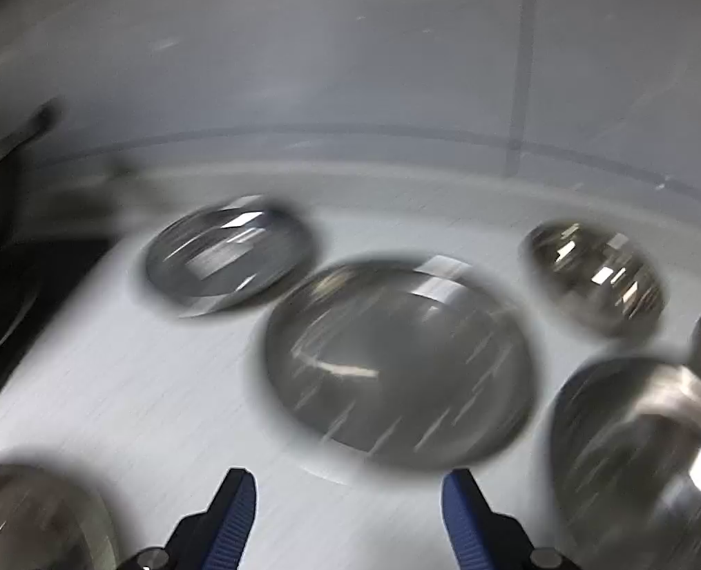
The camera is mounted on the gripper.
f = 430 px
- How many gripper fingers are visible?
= Two fingers.
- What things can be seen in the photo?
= Shiny round metal dishes, a white worktop, a grey wall and gripper fingers.
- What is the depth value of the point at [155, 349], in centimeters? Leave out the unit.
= 28
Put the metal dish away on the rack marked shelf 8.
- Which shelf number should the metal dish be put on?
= The metal dish should go on shelf 8.
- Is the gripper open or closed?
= The gripper is open.
